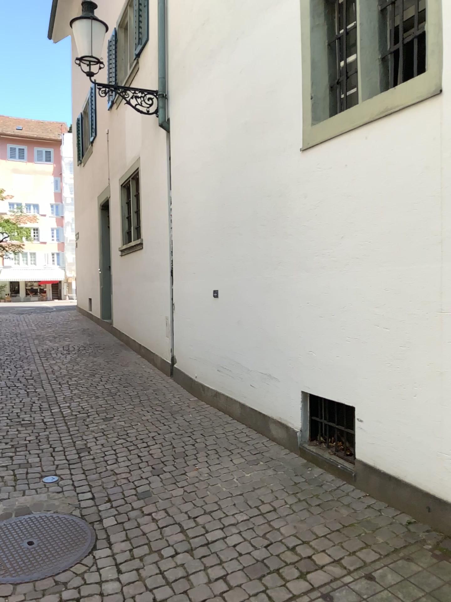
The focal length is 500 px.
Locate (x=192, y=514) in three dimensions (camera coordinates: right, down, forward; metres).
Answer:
(-0.21, 1.34, 3.11)

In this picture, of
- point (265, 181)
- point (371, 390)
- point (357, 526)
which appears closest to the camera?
point (357, 526)

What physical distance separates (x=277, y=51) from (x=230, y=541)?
3.60 metres

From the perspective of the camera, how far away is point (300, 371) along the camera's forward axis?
3896 millimetres

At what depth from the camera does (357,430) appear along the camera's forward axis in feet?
10.8

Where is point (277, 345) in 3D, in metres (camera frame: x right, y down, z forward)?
(0.43, 0.39, 4.19)

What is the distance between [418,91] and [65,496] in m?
3.41

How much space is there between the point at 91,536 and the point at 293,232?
2527 mm

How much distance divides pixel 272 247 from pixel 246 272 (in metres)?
0.52

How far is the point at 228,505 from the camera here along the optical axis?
319cm

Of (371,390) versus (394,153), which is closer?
(394,153)

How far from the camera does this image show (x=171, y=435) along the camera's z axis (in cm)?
447

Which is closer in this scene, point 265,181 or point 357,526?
point 357,526

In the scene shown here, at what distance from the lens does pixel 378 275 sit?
122 inches

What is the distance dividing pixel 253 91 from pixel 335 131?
1320mm

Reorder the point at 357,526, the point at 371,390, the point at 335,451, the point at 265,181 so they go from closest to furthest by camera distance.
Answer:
1. the point at 357,526
2. the point at 371,390
3. the point at 335,451
4. the point at 265,181

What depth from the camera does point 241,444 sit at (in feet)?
13.6

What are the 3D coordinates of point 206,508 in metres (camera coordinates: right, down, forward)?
(-0.13, 1.33, 3.18)

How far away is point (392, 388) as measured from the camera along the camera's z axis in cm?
302

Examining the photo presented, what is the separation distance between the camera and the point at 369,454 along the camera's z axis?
126 inches

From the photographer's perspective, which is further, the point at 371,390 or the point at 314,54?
the point at 314,54

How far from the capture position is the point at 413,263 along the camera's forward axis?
2854 millimetres

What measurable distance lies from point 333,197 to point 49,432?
3256 mm
